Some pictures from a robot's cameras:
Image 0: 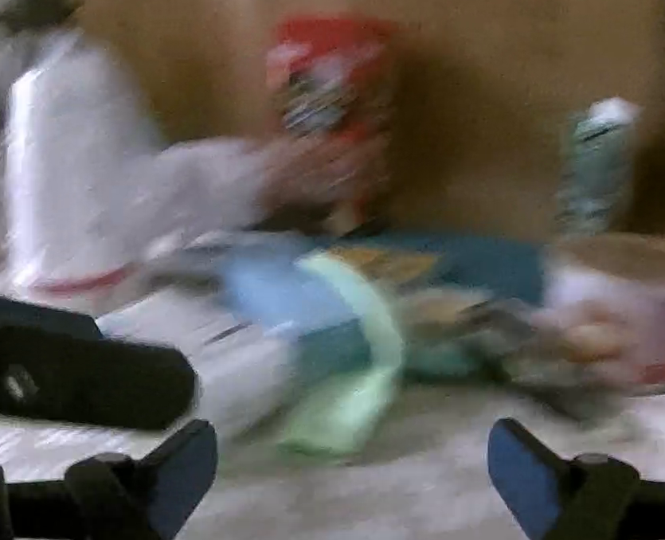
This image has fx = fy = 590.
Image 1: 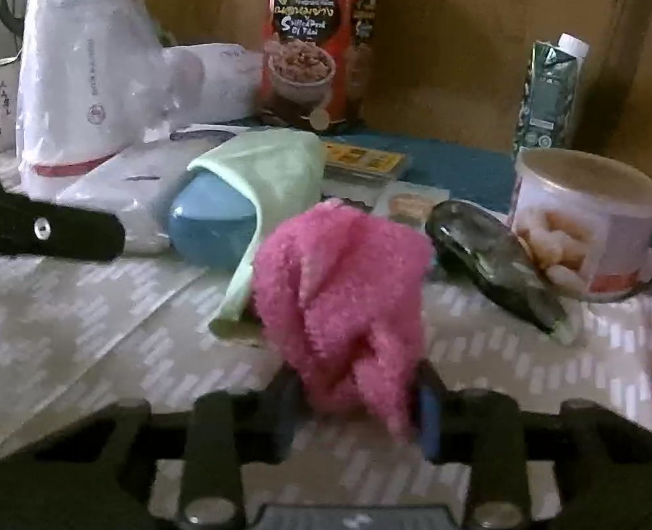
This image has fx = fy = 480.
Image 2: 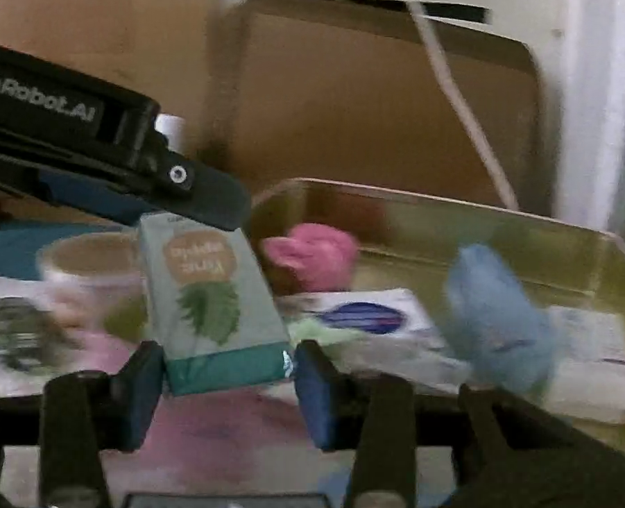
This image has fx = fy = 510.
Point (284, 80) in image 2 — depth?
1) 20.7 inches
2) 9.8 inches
1)
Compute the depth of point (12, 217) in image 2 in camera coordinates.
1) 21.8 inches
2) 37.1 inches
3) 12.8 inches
1)
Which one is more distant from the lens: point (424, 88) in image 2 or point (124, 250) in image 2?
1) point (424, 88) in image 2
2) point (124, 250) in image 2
1)
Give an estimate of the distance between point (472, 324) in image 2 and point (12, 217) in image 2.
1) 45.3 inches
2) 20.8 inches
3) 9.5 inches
2)
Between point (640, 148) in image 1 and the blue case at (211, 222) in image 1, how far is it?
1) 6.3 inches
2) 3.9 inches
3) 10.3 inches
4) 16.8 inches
4)
